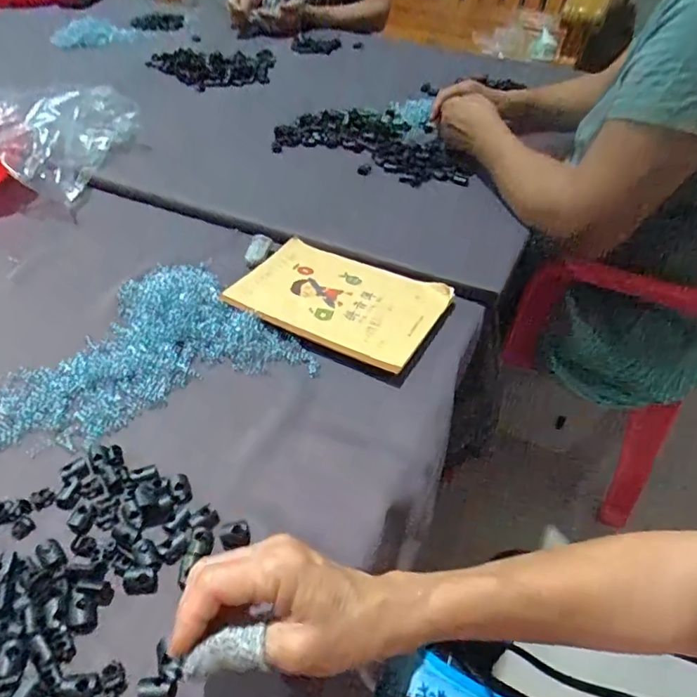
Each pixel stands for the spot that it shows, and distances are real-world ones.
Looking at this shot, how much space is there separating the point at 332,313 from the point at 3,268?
406mm

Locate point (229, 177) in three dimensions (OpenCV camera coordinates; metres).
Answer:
(-0.292, -0.417, 1.313)

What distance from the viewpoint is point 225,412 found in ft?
1.572

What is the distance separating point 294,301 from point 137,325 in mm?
159

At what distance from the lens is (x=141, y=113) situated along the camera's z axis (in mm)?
1227

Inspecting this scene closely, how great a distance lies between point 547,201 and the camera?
2.507 ft

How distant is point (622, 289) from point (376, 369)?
376 millimetres

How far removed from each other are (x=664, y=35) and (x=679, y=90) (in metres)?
0.063

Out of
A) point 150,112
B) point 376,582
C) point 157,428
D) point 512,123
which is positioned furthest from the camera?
point 150,112

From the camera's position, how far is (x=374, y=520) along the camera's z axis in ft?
1.517

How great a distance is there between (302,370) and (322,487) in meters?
0.112

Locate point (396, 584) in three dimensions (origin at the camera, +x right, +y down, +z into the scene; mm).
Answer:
(28, 136, 303)

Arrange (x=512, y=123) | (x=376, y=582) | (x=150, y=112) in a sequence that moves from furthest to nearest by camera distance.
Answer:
(x=150, y=112) → (x=512, y=123) → (x=376, y=582)

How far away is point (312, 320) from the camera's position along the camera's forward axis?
1.781ft

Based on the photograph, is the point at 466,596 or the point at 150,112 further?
the point at 150,112

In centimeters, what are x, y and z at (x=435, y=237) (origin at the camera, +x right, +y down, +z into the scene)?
(20.3, -25.8, 125.6)

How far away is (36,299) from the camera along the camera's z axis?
638 mm

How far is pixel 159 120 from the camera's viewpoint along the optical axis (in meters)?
1.225

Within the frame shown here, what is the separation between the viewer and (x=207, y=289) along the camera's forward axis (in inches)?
22.19

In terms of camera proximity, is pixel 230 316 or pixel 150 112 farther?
pixel 150 112

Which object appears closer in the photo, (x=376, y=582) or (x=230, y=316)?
(x=376, y=582)

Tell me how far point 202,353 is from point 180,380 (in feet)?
0.122

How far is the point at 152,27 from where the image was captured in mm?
1397
